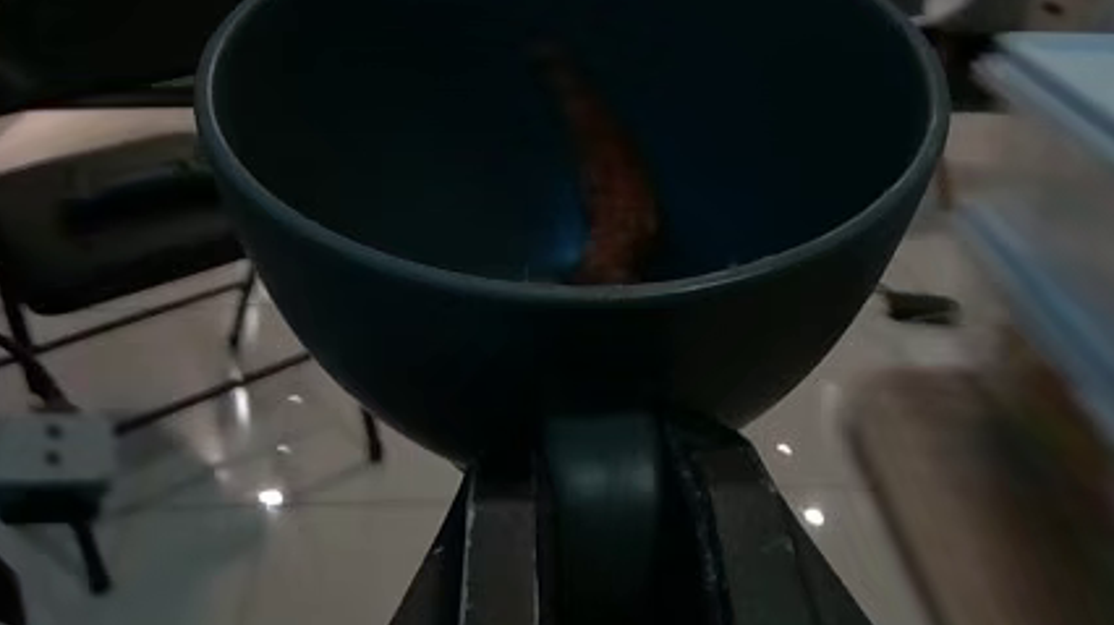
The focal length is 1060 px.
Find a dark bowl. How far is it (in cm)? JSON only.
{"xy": [445, 210], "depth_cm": 18.1}
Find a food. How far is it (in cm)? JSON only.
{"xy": [621, 202], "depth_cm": 17.5}
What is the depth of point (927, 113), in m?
0.113
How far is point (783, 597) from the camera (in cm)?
7.5
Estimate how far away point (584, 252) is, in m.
0.177
